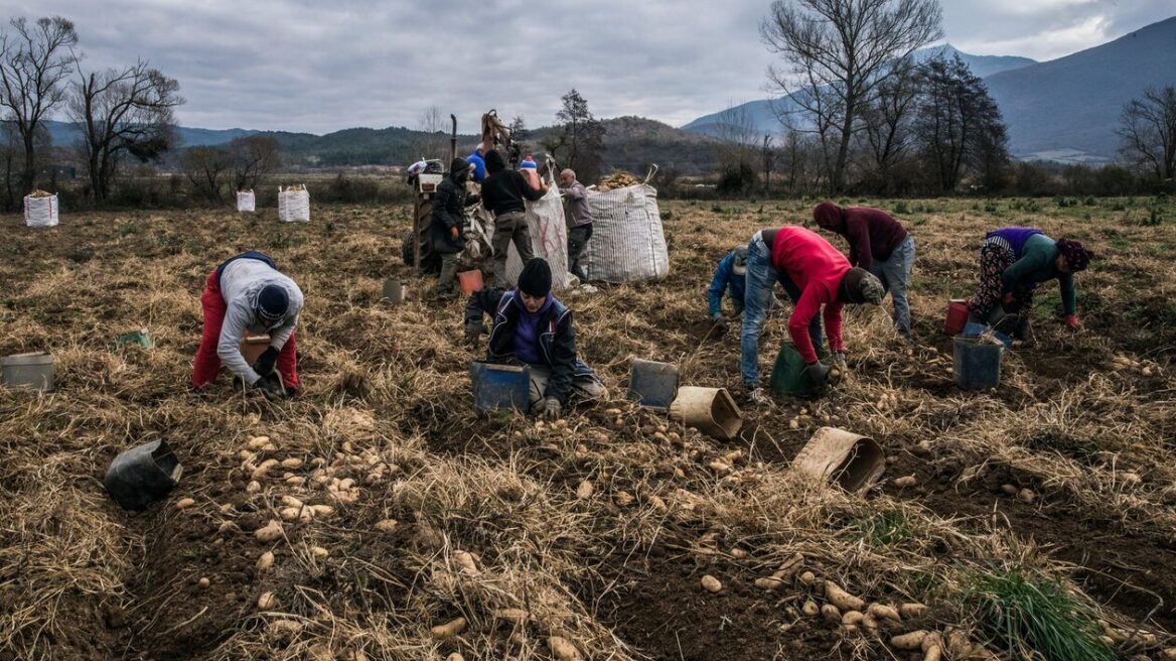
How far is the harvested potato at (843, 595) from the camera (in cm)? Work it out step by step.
Opposite edges: (824, 583), (863, 607)
Physical span ≈ 15.2 cm
Apparent span = √((863 - 824)² + (607 - 583)²) = 46 px
Focal length ≈ 770 px
Depth = focal length × physical span / apparent span = 770 × 15.2 / 46 = 254.4 cm
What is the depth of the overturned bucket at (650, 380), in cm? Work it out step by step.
Opposite edges: (629, 380), (678, 388)
Physical span ≈ 27.6 cm
Apparent span = √((678 - 629)² + (388 - 380)²) = 50 px
Depth = focal length × physical span / apparent span = 770 × 27.6 / 50 = 425.0 cm
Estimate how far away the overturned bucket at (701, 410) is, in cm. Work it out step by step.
Opposite edges: (668, 413), (740, 413)
Physical span ≈ 37.8 cm
Apparent span = 740 - 668 = 72 px
Depth = focal length × physical span / apparent span = 770 × 37.8 / 72 = 404.2 cm
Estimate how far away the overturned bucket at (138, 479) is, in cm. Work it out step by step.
Opposite edges: (108, 494), (176, 456)
Physical span ≈ 33.4 cm
Apparent span = √((176 - 108)² + (494 - 456)²) = 78 px
Depth = focal length × physical span / apparent span = 770 × 33.4 / 78 = 329.7 cm
